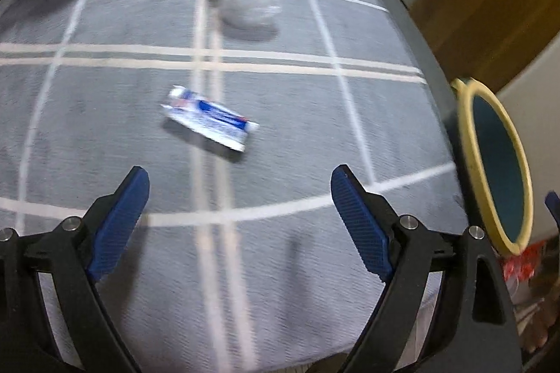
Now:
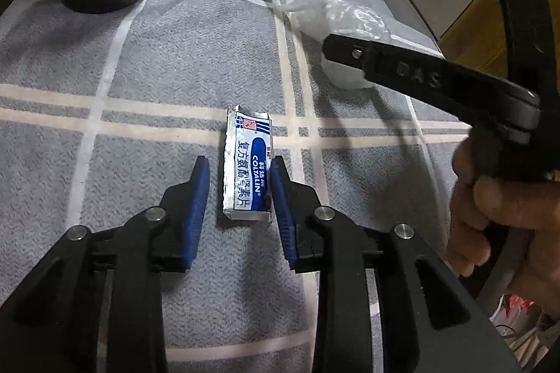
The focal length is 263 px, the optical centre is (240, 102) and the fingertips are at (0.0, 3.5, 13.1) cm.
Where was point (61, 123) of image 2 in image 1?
[37, 61]
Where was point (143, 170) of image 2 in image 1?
[86, 84]
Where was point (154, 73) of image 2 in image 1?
[100, 26]
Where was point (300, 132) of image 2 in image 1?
[202, 59]
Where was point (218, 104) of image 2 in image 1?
[142, 42]
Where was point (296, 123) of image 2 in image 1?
[200, 53]
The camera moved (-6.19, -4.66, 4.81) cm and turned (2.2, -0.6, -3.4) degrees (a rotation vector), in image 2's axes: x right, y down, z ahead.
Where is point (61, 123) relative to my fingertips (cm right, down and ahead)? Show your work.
Match in image 1: (37, 61)
Lens distortion: too large to triangulate
Estimated depth ≈ 11.4 cm
Right of the camera ≈ -9.4 cm
Down from the camera ≈ 1.1 cm
Offset = (right, down, depth) − fingertips = (-9.4, 1.1, 11.4) − (0.0, 3.5, 13.1) = (-9.4, -2.4, -1.7) cm
Is that point where the fingertips would close? no
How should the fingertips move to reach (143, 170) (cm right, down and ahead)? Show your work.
Match in image 1: (86, 84)
Lens distortion: too large to triangulate
Estimated depth ≈ 11.7 cm
Right of the camera ≈ -4.6 cm
Down from the camera ≈ 3.3 cm
Offset = (right, down, depth) − fingertips = (-4.6, 3.3, 11.7) − (0.0, 3.5, 13.1) = (-4.6, -0.2, -1.4) cm
Is that point where the fingertips would close? maybe
